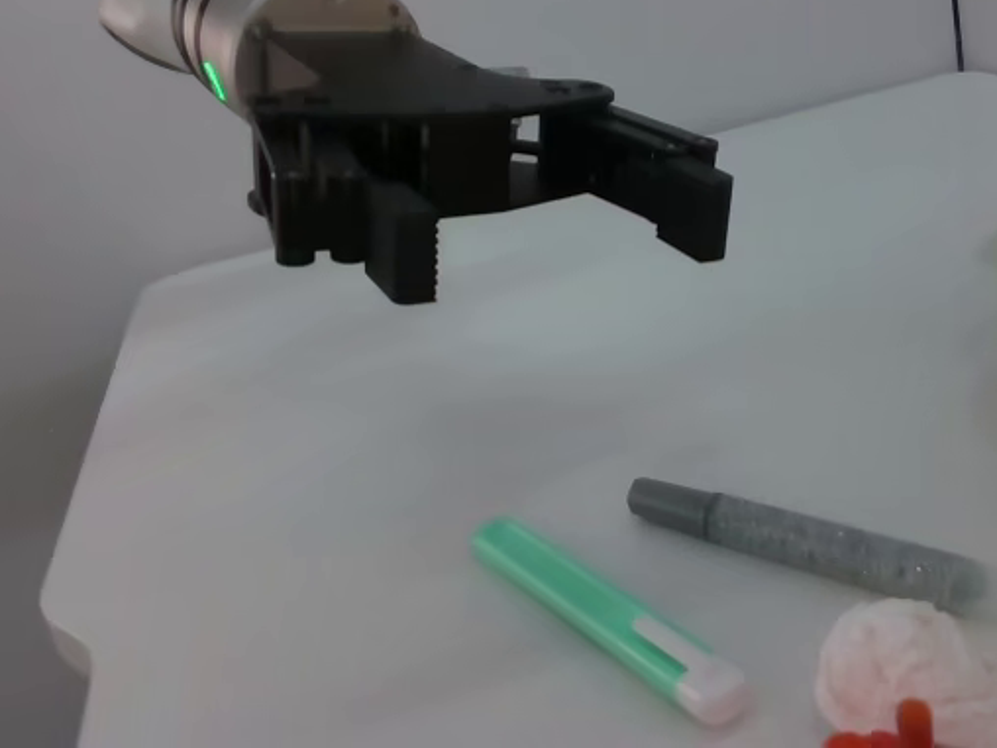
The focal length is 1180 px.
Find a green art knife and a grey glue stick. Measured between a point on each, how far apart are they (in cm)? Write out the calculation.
Green art knife: at (599, 619), depth ≈ 31.8 cm
Grey glue stick: at (809, 540), depth ≈ 33.3 cm
Offset across the image ≈ 6.1 cm
Depth offset = 33.3 - 31.8 = 1.5 cm
Distance = √(offset across the image² + depth offset²) = √(6.1² + 1.5²) = 6.3 cm
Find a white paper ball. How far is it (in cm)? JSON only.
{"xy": [911, 674], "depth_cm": 28.1}
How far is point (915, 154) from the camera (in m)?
0.71
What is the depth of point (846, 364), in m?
0.46
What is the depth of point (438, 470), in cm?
43.9
